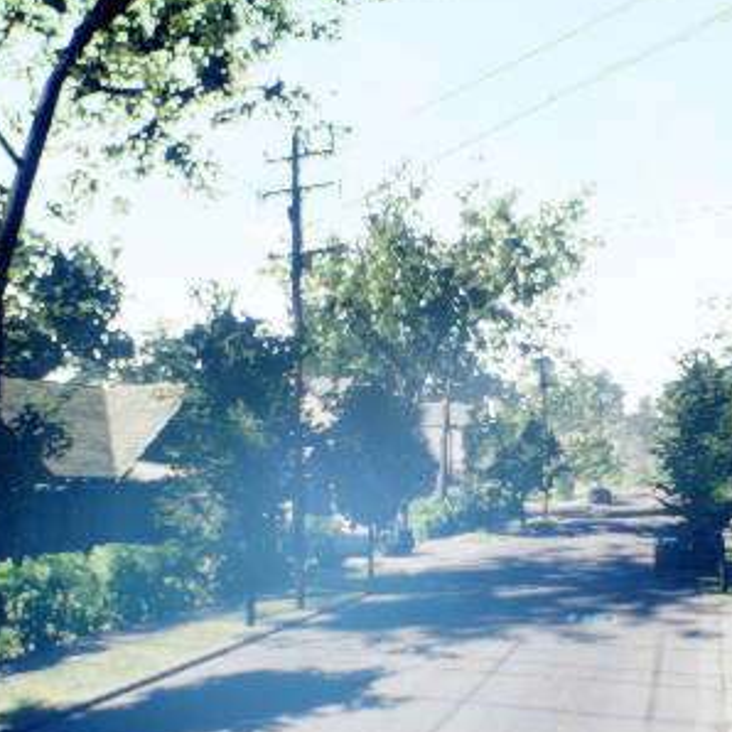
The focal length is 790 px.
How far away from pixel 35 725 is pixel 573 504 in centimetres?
6597

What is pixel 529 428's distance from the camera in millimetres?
47348

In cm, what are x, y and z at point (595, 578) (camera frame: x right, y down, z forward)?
(734, 686, 2412)

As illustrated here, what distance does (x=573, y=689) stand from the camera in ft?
38.9

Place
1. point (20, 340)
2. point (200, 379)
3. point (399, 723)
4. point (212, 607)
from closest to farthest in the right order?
point (399, 723), point (200, 379), point (212, 607), point (20, 340)

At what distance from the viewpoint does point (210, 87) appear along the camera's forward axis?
24.1 m

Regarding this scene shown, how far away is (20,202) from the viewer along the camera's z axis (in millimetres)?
18964

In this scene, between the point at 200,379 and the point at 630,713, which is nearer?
the point at 630,713

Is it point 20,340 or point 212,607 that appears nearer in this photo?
point 212,607

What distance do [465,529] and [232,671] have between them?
3181 cm

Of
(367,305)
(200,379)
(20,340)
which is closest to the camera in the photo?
(200,379)

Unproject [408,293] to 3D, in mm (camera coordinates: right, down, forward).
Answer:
(2196, -3263, 38506)

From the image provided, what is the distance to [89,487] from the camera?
31111 mm

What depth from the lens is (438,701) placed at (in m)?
11.5

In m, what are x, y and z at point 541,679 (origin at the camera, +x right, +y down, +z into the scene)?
(2.94, 5.25, 12.50)

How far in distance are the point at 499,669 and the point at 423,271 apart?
27397mm

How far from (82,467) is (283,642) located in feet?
58.6

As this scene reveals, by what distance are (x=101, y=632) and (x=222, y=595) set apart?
556cm

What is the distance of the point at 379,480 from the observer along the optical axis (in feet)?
75.0

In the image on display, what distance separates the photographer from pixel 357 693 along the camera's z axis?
12.0 metres

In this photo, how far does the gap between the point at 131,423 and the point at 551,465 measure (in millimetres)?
29907

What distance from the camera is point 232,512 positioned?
1647cm
